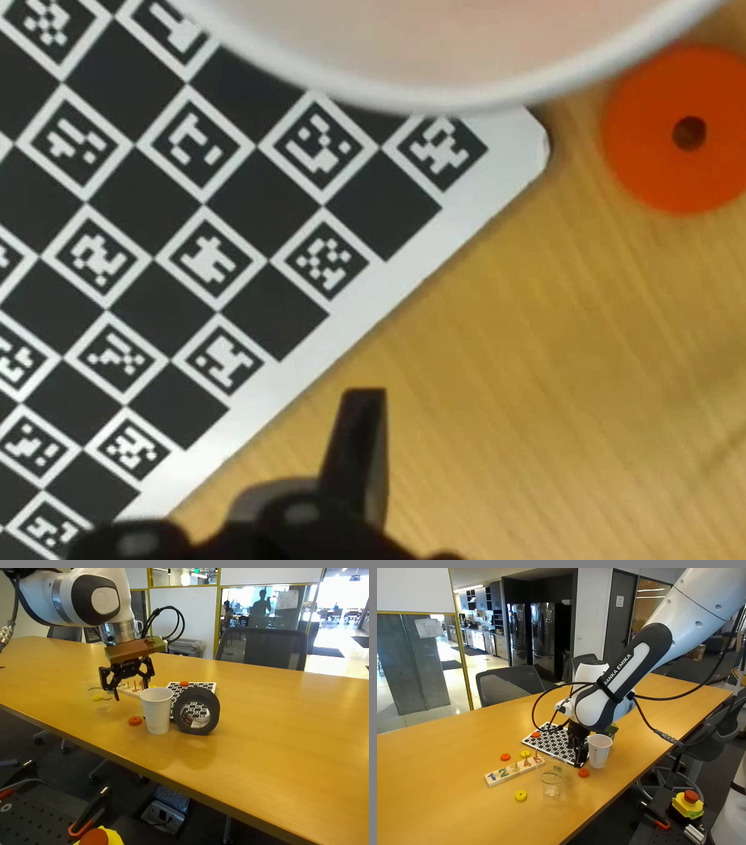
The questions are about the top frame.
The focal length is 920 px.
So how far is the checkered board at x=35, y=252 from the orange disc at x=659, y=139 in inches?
5.9
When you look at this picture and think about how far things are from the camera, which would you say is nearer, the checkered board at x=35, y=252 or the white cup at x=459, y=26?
white cup
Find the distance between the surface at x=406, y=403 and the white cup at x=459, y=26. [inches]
5.5
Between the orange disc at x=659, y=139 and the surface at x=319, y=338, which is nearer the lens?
orange disc at x=659, y=139
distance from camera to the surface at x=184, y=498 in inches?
10.2
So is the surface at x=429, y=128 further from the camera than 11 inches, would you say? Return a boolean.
False
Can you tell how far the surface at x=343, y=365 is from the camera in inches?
9.5
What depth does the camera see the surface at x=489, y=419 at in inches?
9.4
